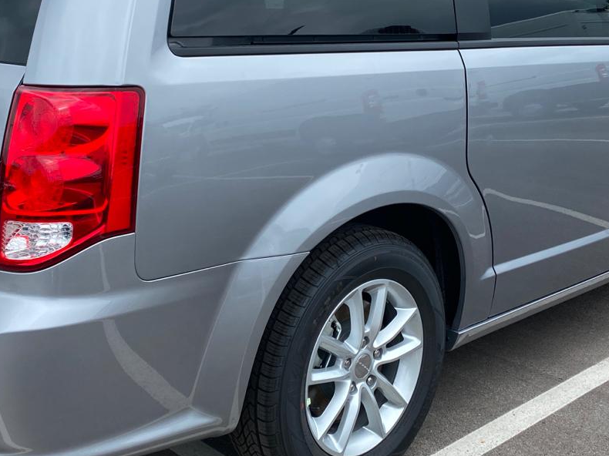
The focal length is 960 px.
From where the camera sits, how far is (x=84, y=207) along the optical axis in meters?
2.10

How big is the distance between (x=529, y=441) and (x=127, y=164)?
177 centimetres

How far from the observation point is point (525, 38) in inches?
123

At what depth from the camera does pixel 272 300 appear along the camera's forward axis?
2.42 meters

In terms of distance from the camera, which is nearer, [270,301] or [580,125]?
[270,301]

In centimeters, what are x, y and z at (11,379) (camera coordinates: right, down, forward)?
(-63, 32, 211)

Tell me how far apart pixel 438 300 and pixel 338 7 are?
0.96 m

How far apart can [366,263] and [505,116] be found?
29.2 inches

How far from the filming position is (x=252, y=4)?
7.82ft

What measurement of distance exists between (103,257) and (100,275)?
39mm

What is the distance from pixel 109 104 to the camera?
2.09 m

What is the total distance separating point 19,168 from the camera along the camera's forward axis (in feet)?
6.85

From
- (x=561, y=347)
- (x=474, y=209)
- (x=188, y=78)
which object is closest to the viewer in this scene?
(x=188, y=78)

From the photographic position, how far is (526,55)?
122 inches

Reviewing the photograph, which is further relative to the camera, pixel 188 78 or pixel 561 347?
pixel 561 347

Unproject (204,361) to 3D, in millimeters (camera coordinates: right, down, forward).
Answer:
(-241, 321, 2359)

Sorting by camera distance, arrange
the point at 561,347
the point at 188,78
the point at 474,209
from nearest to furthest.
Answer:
the point at 188,78
the point at 474,209
the point at 561,347

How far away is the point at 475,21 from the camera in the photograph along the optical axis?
116 inches

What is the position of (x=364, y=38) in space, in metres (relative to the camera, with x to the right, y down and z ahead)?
(0.17, -0.53, 2.63)

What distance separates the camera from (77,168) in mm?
2085

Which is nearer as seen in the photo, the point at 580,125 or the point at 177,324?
the point at 177,324

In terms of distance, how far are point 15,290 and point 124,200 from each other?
31 cm

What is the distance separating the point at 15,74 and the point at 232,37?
52 cm
